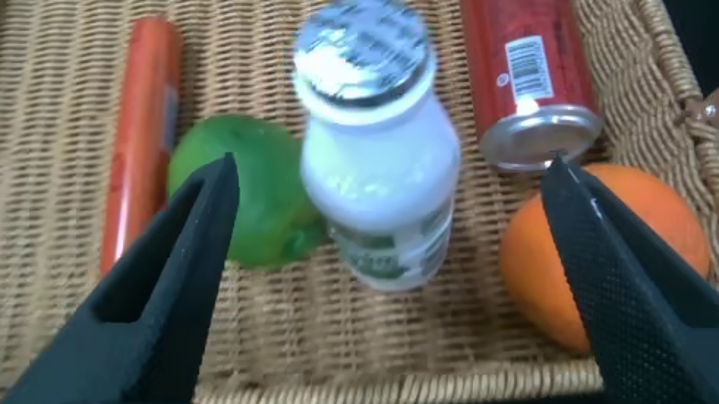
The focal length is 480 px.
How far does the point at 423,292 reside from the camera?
238 millimetres

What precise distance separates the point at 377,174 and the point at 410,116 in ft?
0.068

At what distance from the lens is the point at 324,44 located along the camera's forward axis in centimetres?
11.7

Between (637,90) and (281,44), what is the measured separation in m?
0.201

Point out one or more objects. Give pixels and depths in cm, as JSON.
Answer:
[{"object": "upright milk bottle", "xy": [380, 170], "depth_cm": 13.2}]

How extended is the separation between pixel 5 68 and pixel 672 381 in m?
0.374

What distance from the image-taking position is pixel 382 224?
0.148 m

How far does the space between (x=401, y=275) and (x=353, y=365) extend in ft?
0.176

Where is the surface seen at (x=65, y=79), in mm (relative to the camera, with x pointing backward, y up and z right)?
(-295, 77, -186)

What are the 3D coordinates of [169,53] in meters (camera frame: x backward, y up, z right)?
(-0.271, 0.086, -0.110)

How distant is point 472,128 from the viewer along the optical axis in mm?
273

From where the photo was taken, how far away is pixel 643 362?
84mm

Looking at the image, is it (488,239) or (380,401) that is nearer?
(380,401)

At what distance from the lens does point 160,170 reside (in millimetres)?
244

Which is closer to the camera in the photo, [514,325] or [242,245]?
[242,245]

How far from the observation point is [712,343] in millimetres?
75

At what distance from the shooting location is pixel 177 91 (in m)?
0.273

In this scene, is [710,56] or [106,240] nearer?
[106,240]
